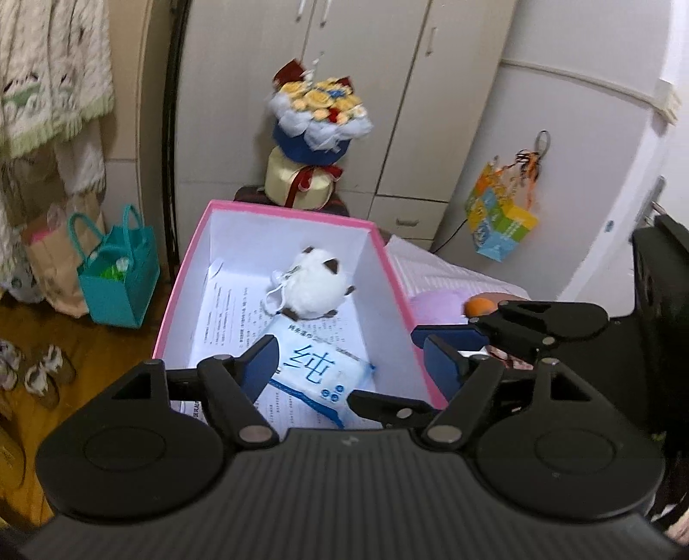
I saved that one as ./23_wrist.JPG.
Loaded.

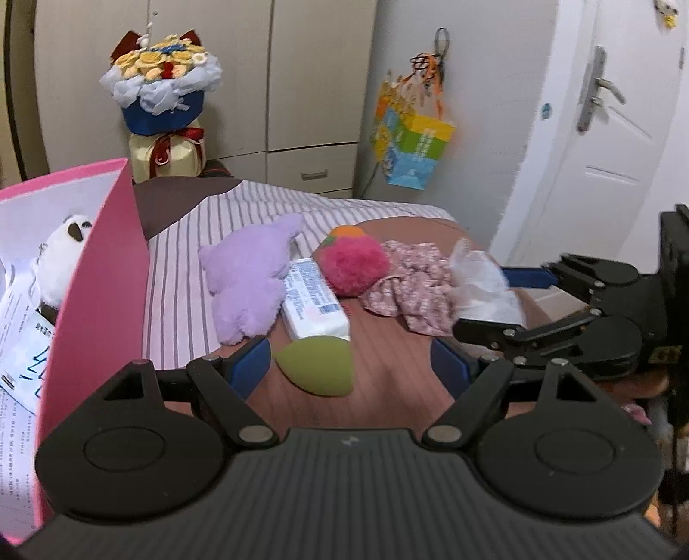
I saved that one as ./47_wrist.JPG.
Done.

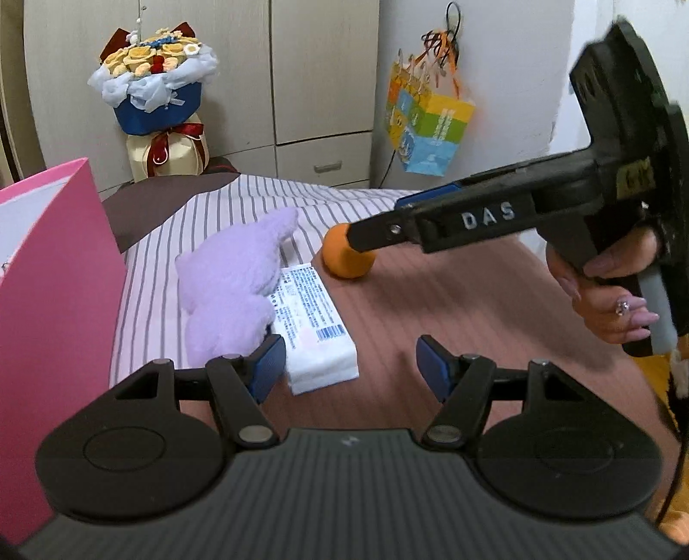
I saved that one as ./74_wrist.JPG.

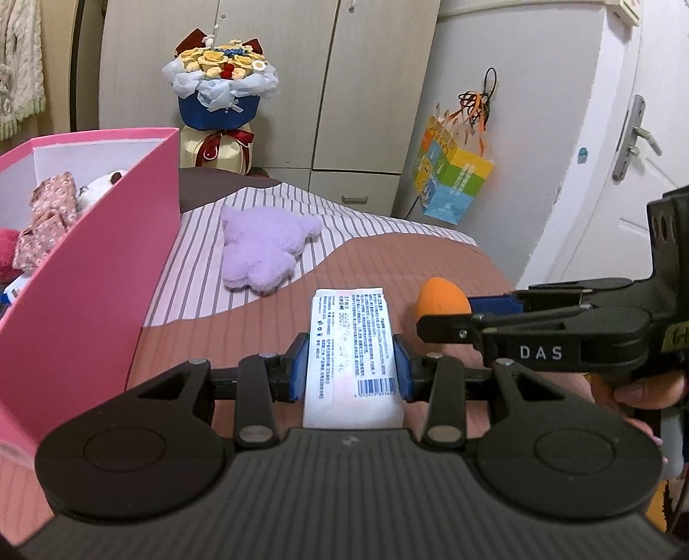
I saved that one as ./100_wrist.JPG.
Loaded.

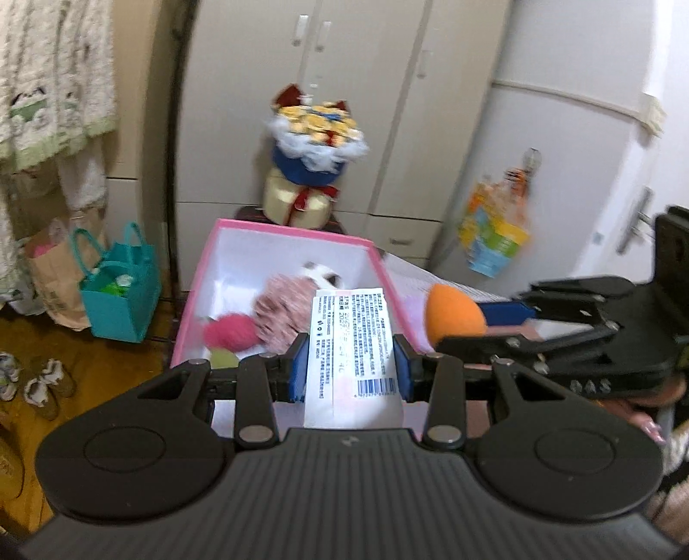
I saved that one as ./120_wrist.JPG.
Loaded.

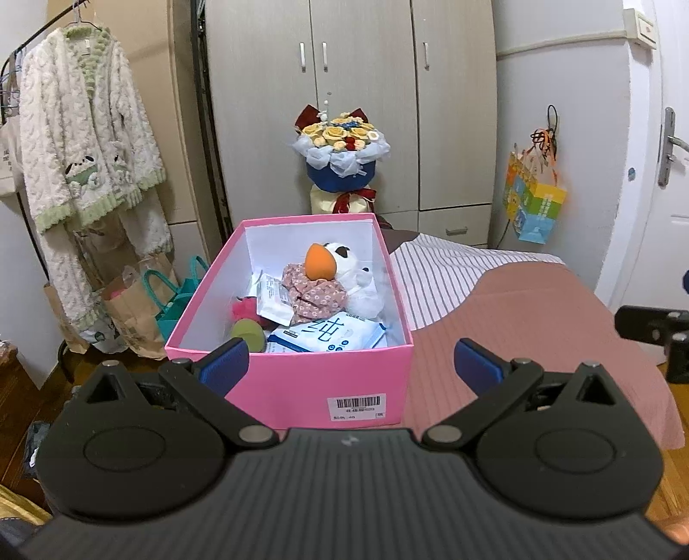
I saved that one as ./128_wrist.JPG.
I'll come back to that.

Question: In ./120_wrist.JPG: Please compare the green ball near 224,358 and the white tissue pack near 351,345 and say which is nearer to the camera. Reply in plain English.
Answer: The white tissue pack is closer to the camera.

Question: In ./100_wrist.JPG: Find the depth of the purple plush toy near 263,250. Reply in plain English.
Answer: Close to 24.7 cm.

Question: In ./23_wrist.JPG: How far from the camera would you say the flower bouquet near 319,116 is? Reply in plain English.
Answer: Around 65.6 cm.

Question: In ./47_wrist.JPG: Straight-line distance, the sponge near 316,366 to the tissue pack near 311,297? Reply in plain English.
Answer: Around 6.9 cm.

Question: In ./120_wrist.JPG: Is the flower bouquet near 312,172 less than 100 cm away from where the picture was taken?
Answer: yes

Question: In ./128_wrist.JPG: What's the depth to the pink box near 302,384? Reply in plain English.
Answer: 23.8 cm from the camera.

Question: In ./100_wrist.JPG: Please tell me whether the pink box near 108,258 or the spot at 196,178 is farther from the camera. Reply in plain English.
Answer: It's the spot at 196,178.

